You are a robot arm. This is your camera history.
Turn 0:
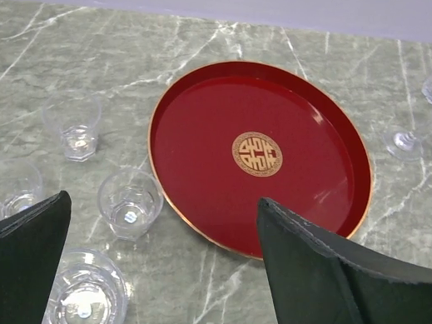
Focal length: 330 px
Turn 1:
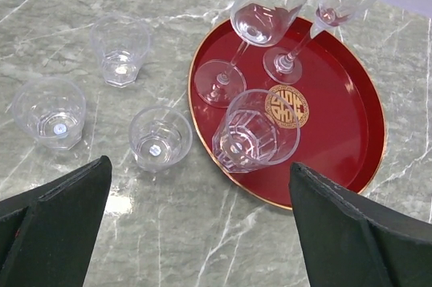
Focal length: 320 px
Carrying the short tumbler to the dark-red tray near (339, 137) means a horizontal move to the right in the frame.
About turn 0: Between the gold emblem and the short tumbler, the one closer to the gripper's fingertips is the short tumbler.
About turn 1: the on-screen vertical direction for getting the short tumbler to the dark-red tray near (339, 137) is down
